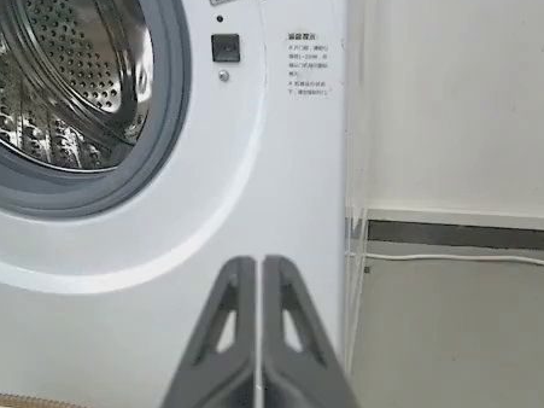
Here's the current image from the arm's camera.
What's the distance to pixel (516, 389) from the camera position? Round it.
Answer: Around 78 cm.
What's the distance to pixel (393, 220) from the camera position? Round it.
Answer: Around 108 cm.
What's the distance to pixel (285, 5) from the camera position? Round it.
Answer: Around 43 cm.
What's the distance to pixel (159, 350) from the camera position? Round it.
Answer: Around 62 cm.
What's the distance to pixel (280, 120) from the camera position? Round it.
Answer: Around 47 cm.
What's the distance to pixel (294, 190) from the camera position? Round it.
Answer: Around 49 cm.
